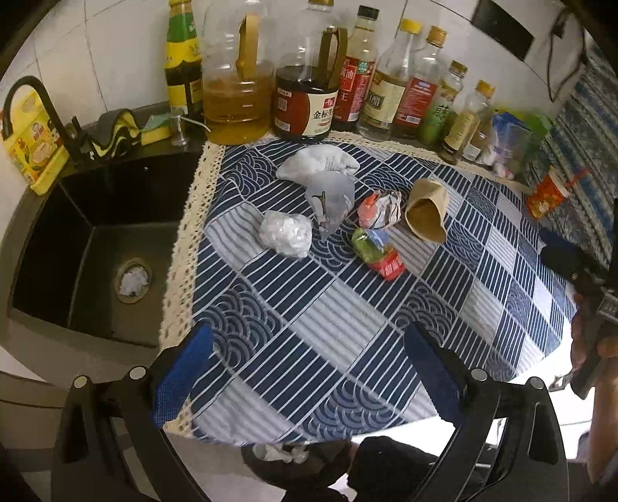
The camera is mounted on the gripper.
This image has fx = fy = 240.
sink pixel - (133, 282)
